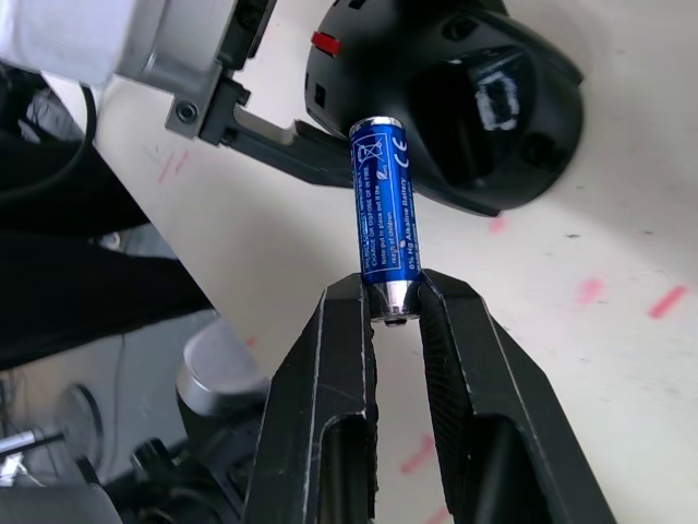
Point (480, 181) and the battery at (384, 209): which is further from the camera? point (480, 181)
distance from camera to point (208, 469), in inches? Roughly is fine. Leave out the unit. 13
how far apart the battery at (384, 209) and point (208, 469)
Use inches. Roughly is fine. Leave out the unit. 13
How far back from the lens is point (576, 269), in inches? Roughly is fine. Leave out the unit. 5
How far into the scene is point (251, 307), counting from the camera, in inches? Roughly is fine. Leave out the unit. 9
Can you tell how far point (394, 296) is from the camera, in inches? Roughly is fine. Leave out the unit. 4
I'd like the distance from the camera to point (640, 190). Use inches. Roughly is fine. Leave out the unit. 5
